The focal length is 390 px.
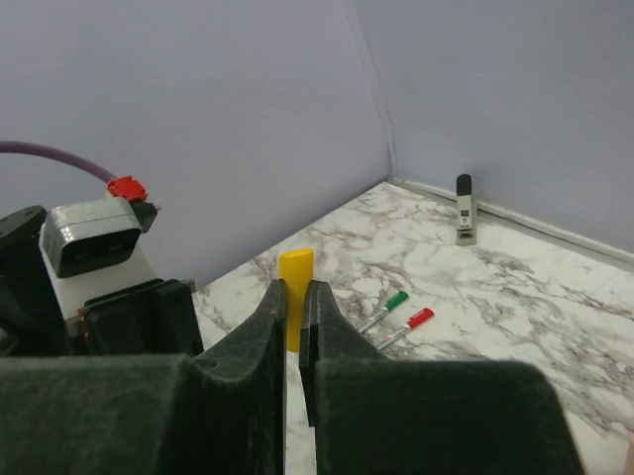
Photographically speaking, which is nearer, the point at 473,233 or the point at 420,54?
the point at 473,233

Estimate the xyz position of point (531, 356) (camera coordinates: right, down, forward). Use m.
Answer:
(0.251, 0.139, 0.456)

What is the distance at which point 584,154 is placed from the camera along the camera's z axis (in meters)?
0.527

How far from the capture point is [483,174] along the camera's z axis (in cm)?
70.6

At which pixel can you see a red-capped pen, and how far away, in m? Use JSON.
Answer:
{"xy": [408, 326], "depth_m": 0.539}

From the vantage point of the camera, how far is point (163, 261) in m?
0.766

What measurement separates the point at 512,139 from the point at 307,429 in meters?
0.665

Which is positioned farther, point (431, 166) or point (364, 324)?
point (431, 166)

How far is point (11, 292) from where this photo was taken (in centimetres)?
25.1

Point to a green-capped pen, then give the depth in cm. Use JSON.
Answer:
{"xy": [386, 309], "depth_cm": 57.9}

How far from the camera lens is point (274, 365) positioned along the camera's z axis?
0.234 feet

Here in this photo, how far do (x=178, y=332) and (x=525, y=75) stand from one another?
56.1 centimetres

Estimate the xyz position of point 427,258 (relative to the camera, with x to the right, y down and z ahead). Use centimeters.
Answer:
(18.3, 3.3, 65.6)

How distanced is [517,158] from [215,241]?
0.580 m

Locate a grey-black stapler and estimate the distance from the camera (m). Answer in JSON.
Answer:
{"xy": [465, 208], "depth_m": 0.668}

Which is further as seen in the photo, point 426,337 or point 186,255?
point 186,255

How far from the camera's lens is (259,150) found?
2.555 feet

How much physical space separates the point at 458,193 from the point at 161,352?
0.594 meters

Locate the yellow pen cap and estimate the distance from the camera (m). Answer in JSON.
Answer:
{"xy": [295, 281], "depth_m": 0.142}

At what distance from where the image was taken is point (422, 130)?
0.789m

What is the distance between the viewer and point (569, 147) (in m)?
0.541
